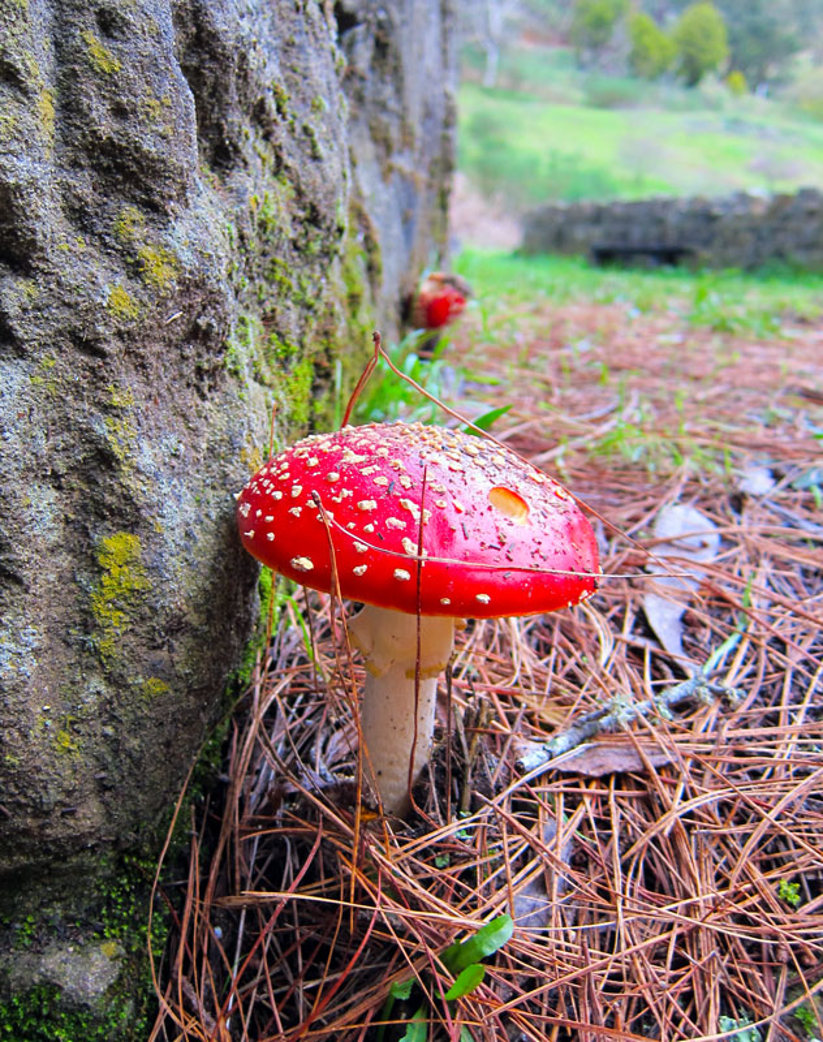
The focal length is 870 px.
Find the true width of the mushroom stem @ (399, 696).
A. 2.4cm B. 1.3cm
A. 2.4cm
